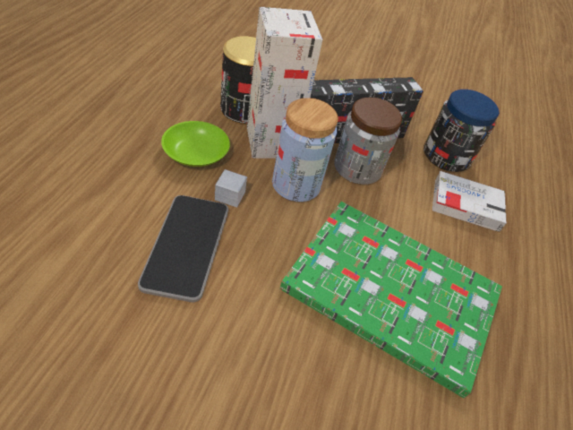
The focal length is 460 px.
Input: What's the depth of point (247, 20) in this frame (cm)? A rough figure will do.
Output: 94
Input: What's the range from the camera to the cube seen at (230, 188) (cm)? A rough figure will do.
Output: 58
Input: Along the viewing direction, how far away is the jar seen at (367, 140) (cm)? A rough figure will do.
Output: 60
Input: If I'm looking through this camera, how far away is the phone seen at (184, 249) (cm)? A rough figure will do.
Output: 54
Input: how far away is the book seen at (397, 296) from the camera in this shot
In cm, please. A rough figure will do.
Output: 53
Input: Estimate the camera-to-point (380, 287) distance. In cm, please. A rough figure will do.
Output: 53
